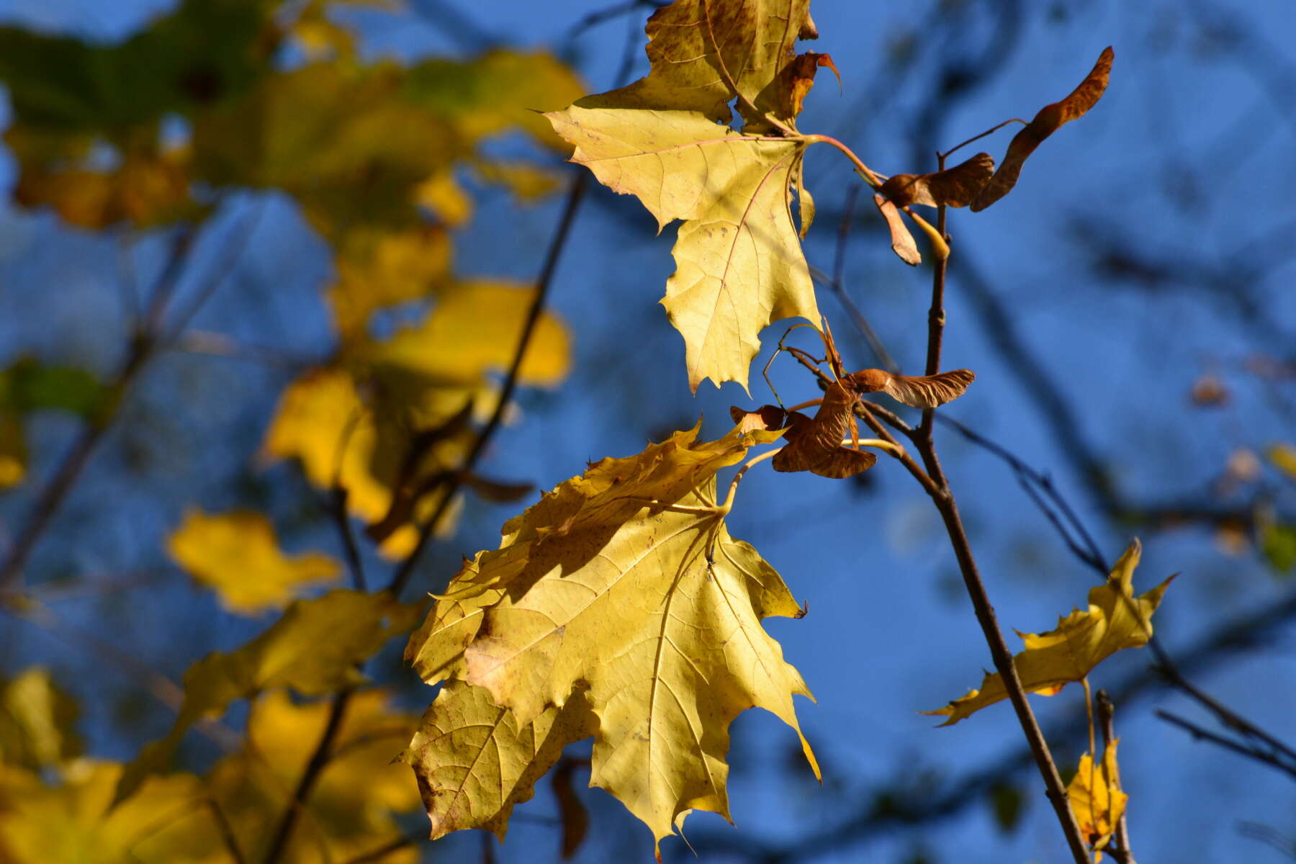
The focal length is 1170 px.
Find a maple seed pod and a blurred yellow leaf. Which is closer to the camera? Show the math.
Maple seed pod: pixel (915, 387), depth ≈ 24.1 cm
Blurred yellow leaf: pixel (283, 661), depth ≈ 33.9 cm
Compare the depths: 24.1 < 33.9
Answer: maple seed pod
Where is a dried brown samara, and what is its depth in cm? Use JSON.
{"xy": [839, 419], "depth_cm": 23.6}
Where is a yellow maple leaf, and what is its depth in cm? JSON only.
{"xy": [625, 625], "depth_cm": 27.8}
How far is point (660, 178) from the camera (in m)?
0.260
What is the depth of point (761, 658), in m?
0.279
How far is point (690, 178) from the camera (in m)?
0.264
